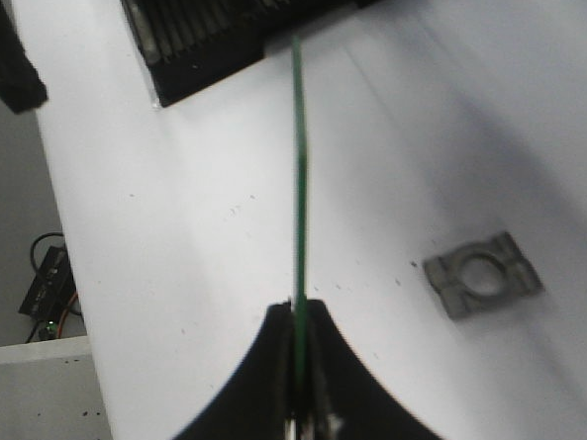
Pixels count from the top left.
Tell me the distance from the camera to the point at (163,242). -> 34.4cm.
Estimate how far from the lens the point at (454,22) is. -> 36.5cm.
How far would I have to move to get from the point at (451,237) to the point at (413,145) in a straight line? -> 7.0cm.
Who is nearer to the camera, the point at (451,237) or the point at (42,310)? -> The point at (451,237).
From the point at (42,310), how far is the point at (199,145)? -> 100.6cm.
